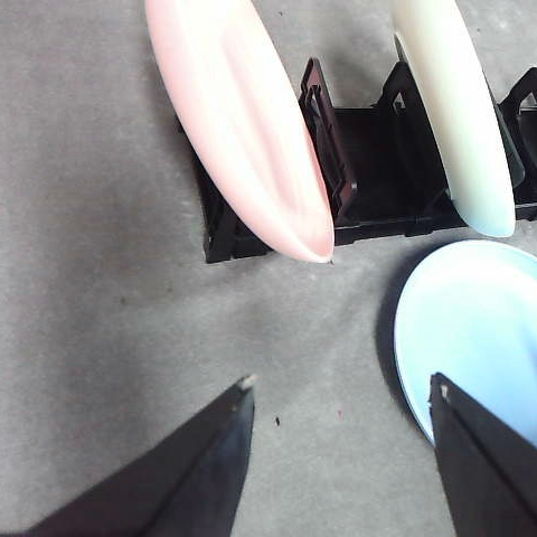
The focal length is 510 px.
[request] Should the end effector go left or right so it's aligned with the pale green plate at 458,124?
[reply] Right.
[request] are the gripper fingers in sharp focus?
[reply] No, the gripper fingers at the bottom look blurry.
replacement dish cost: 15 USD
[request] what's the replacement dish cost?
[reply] 15 USD
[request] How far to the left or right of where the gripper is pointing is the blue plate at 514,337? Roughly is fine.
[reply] 5 inches right.
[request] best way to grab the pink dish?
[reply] Pinch its rim, lift straight up
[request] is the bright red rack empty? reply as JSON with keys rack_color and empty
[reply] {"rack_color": "black", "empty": false}
